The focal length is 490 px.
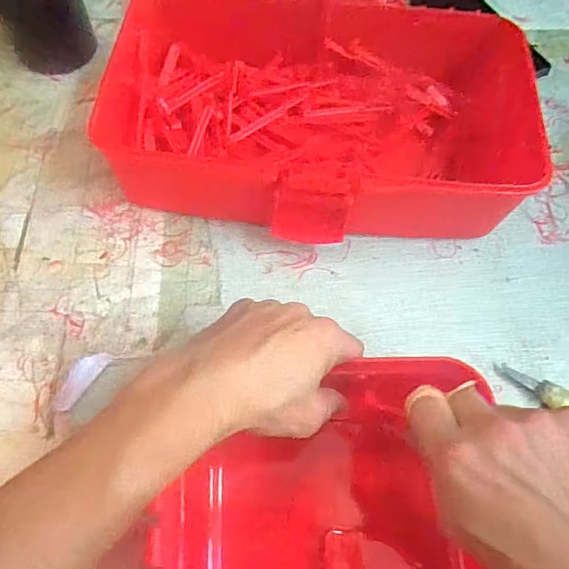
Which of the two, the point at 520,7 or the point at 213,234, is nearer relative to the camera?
the point at 213,234

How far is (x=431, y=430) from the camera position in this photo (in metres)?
0.252

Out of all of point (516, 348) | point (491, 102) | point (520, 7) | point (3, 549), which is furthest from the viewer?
point (520, 7)

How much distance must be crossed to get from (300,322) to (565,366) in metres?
0.245

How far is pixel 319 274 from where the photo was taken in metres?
0.417

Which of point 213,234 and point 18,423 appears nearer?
point 18,423

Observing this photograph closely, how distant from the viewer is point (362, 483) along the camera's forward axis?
349mm

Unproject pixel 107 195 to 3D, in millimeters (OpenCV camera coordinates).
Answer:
(-161, -81, 439)

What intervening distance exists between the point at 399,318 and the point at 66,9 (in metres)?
0.420

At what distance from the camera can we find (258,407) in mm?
254

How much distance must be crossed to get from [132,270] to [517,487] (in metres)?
0.319

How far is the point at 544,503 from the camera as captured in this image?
21.3 centimetres

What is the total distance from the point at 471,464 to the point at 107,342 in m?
0.275

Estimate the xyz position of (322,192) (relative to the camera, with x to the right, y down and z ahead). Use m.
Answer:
(0.028, -0.069, 0.368)

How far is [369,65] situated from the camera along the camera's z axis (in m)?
0.477

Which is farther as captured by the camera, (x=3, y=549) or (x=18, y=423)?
(x=18, y=423)

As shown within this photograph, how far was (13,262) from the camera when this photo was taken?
1.335ft

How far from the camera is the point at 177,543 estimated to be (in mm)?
264

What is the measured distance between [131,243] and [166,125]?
4.25 inches

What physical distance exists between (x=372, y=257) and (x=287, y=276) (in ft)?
0.256

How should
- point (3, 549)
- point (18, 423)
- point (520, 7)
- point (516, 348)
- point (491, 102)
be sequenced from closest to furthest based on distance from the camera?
point (3, 549) → point (18, 423) → point (516, 348) → point (491, 102) → point (520, 7)

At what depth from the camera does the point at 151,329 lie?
0.388 m

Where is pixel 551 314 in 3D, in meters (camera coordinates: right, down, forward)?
(0.225, 0.025, 0.415)
